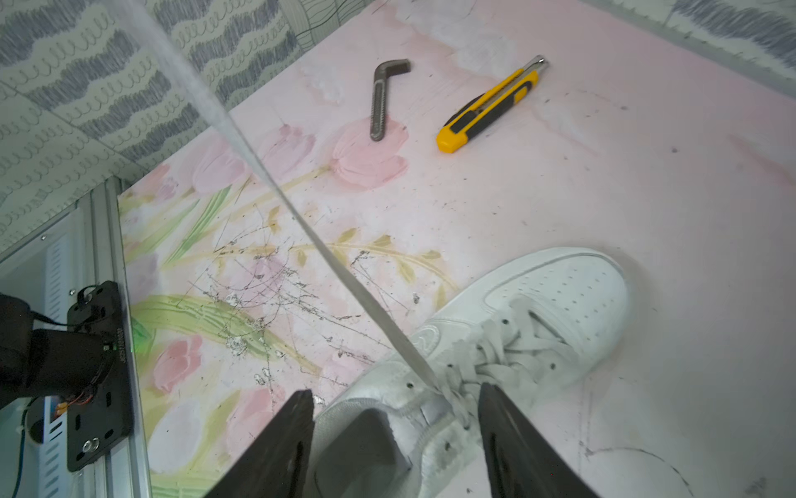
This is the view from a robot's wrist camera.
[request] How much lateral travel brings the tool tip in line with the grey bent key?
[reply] Right by 0.4 cm.
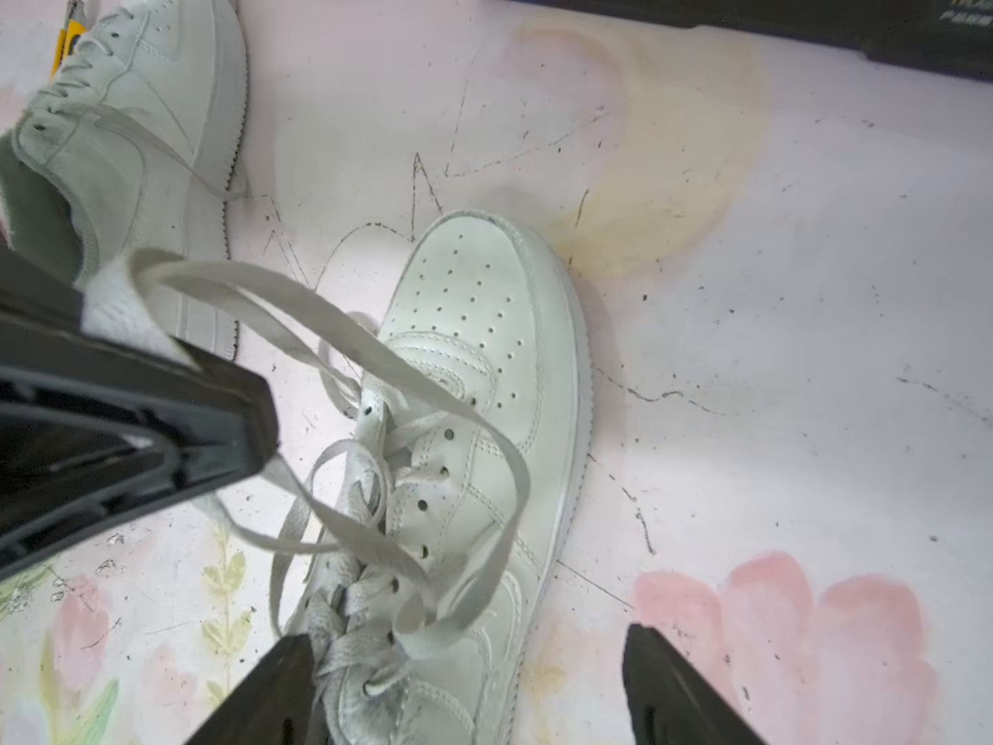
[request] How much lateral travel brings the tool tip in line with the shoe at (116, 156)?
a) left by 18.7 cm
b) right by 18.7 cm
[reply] a
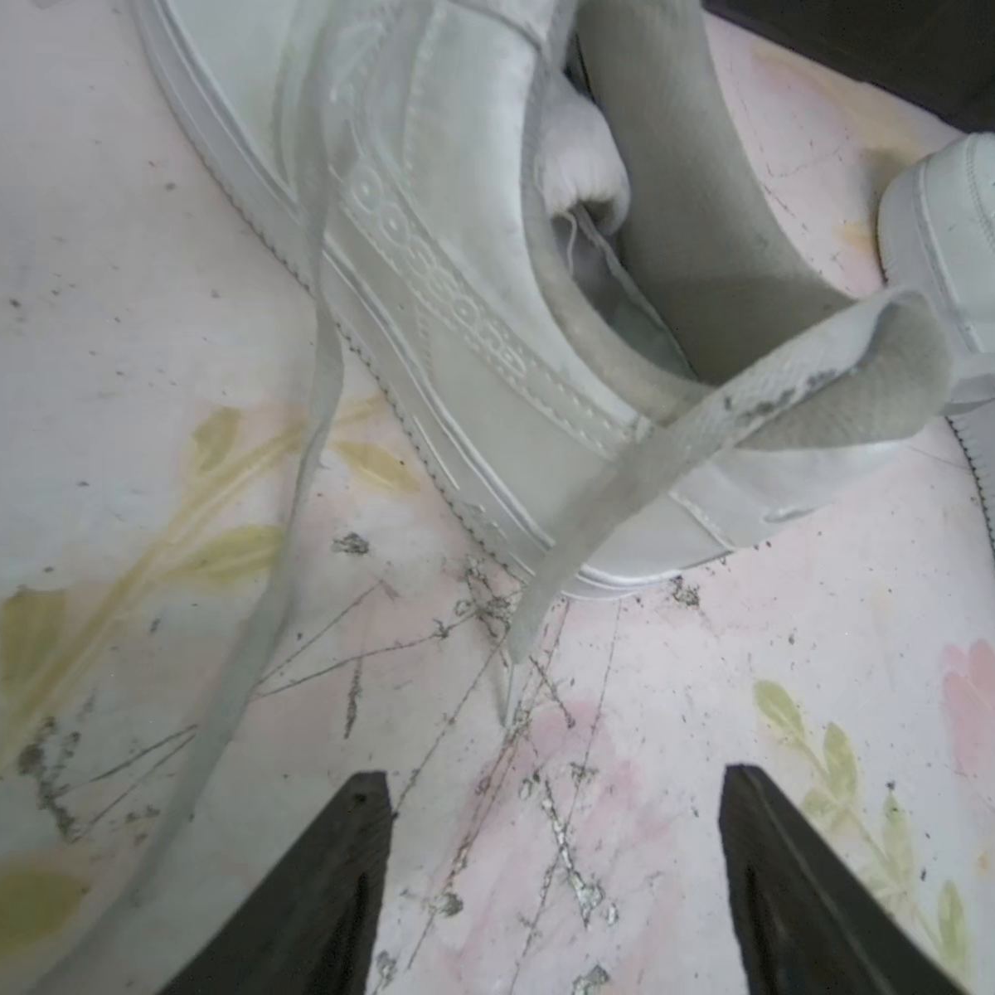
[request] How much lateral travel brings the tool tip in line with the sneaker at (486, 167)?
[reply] Left by 1.3 cm.
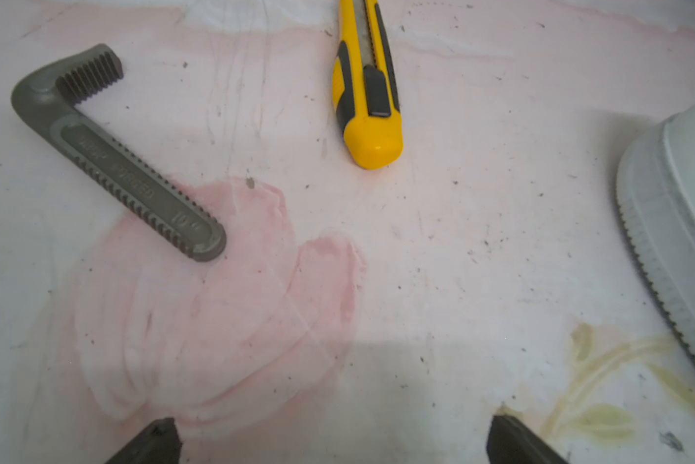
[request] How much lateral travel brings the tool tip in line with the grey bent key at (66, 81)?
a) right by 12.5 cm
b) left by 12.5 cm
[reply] b
